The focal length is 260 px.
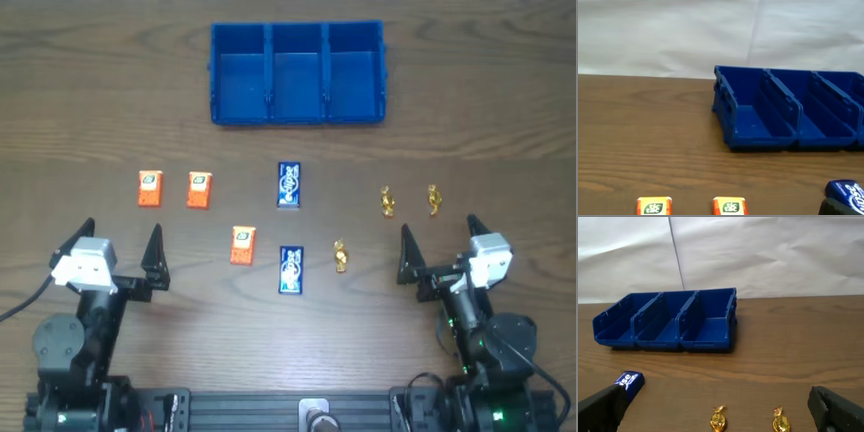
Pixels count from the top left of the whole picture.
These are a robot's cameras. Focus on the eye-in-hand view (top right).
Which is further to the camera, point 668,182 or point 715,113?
point 715,113

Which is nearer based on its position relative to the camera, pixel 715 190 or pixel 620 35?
pixel 715 190

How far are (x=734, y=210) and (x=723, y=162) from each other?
9.8 cm

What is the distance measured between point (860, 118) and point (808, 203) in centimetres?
16.4

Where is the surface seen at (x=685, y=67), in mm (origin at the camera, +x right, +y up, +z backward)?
(-84, 92, -597)

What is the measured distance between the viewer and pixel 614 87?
516 mm

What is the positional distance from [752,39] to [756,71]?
13.5cm

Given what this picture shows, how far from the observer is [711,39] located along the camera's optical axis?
0.575 m

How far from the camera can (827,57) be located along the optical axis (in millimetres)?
660

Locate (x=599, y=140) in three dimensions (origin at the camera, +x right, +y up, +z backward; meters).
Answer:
(-0.182, -0.049, -0.365)

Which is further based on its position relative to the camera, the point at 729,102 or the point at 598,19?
the point at 598,19

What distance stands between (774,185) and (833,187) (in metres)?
0.070

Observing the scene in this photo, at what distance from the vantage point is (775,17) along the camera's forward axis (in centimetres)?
58.3

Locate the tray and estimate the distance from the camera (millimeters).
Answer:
(758,140), 377 millimeters

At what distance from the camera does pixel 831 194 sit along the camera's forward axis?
335mm

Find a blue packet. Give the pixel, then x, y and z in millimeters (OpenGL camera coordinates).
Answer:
(861, 201), at (161, -109, -314)

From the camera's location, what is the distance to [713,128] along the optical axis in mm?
441

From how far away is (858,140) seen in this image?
0.415m

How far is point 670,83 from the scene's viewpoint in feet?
1.870
